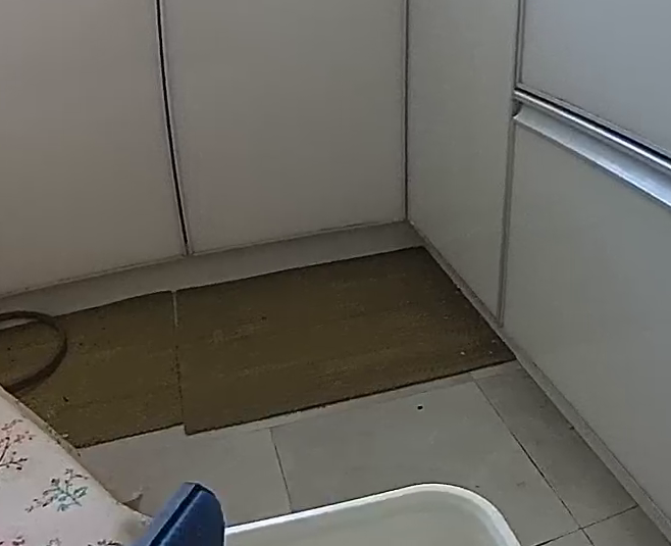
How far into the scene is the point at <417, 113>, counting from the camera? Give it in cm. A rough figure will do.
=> 102cm.
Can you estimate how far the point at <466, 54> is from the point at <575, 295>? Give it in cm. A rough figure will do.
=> 37cm.
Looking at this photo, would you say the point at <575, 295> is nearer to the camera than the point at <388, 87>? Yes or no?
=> Yes.
